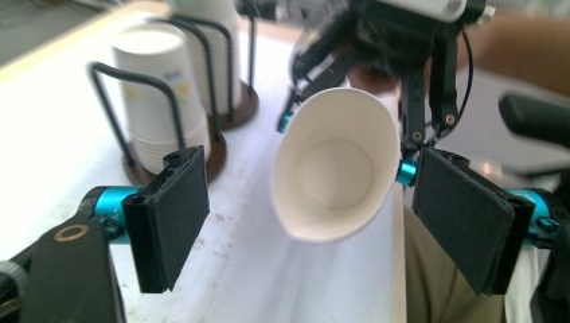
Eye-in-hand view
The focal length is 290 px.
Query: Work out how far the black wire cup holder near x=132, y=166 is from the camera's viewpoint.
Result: 12 in
